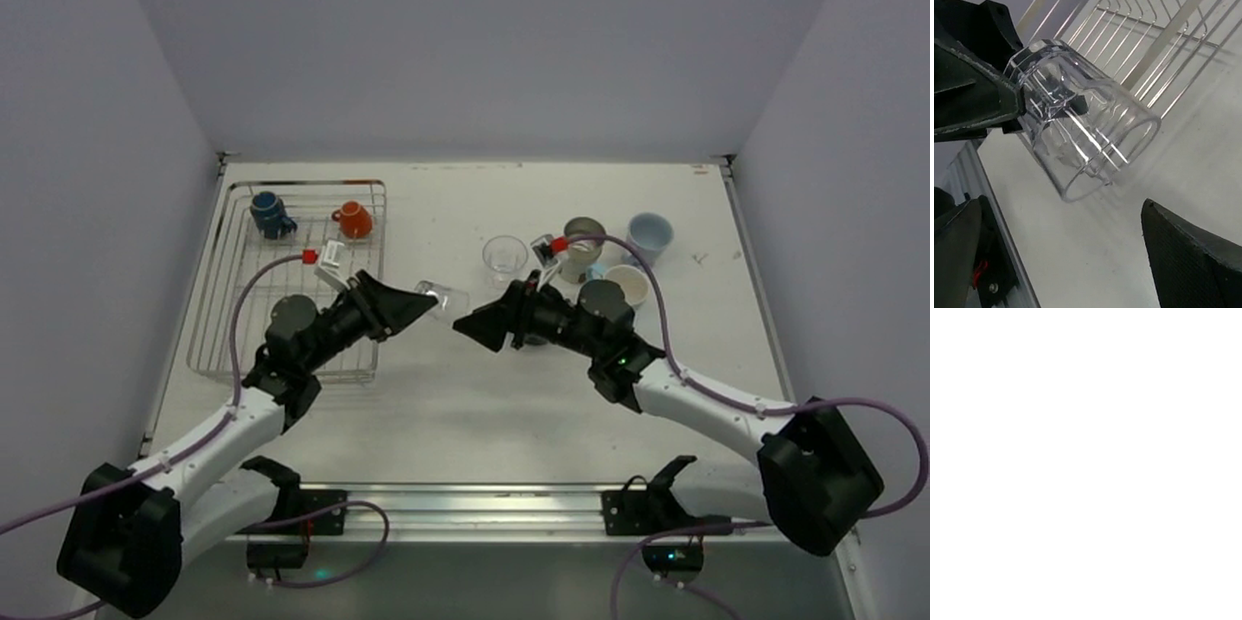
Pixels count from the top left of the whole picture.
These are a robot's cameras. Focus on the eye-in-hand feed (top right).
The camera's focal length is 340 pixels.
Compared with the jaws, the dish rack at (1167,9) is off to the right.
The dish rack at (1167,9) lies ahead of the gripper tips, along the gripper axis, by thirty-eight centimetres.
